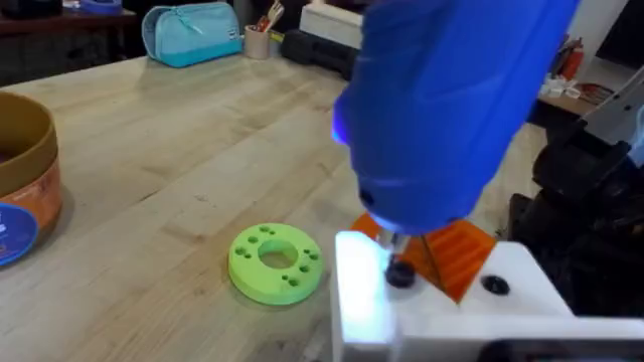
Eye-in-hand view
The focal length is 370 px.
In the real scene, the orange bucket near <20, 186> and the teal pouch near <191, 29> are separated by 20.3 inches, point to point.
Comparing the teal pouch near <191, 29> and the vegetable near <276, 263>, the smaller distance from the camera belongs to the vegetable.
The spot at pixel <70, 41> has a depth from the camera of 83.5 inches.
